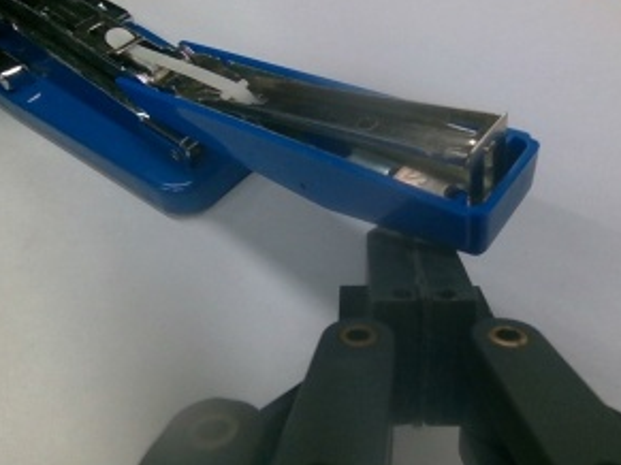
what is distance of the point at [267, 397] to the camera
11.1cm
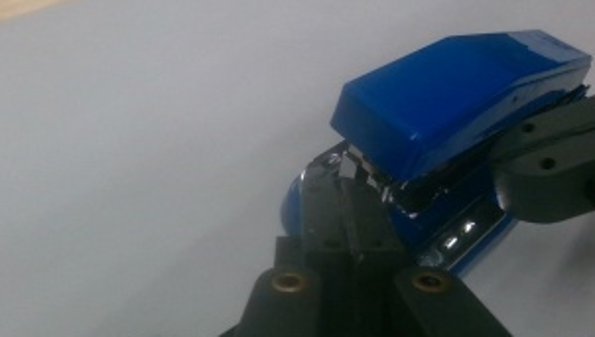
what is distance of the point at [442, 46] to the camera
11.2cm
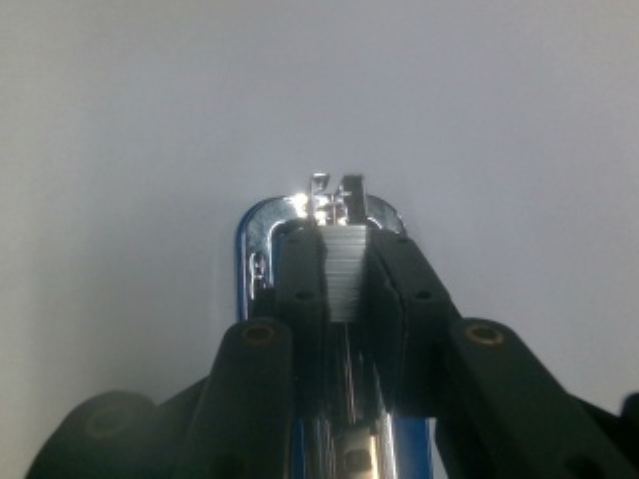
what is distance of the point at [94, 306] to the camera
13.8cm
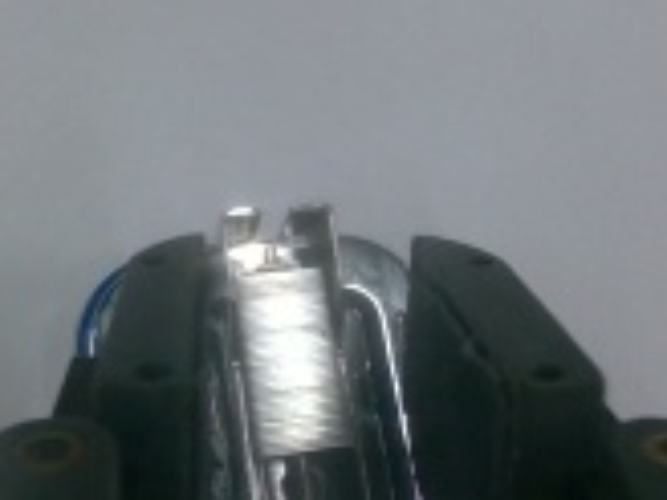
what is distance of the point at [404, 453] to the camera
9.7cm
